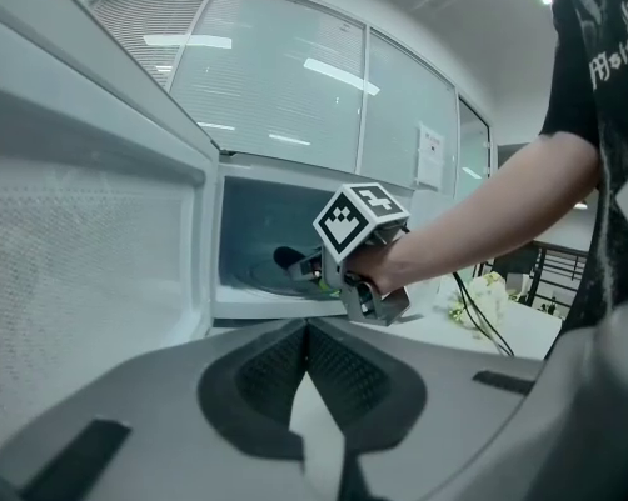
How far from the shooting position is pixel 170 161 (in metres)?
0.10

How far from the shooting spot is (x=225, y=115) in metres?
0.71

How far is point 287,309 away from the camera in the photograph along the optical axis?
0.29 metres

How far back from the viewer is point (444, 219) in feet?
0.57

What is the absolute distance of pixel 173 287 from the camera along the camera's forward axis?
0.489 ft

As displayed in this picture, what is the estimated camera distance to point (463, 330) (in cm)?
32.3

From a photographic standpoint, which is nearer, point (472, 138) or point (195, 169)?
point (195, 169)

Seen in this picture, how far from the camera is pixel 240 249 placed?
1.620 ft

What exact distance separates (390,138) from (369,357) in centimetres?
136.4

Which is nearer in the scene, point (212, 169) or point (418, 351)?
point (418, 351)

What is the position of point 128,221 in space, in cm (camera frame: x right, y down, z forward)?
(-10.6, -1.3, 7.9)

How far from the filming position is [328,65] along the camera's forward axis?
2.640 ft

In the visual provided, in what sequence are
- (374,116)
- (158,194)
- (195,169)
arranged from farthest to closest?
(374,116) → (195,169) → (158,194)

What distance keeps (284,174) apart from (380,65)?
1.44 m

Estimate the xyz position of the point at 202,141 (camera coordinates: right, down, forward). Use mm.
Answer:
(-102, -97, 137)

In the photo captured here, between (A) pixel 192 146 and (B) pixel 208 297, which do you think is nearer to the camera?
(A) pixel 192 146

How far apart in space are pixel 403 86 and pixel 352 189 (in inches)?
59.64

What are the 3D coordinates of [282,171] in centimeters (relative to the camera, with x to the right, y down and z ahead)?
(-4.3, -10.6, 23.7)

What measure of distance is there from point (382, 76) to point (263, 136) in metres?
0.96

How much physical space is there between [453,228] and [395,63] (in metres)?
1.63

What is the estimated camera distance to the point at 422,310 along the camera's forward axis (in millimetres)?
372

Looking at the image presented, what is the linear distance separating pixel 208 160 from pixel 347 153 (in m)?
1.00

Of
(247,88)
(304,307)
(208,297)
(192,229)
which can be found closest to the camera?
(192,229)
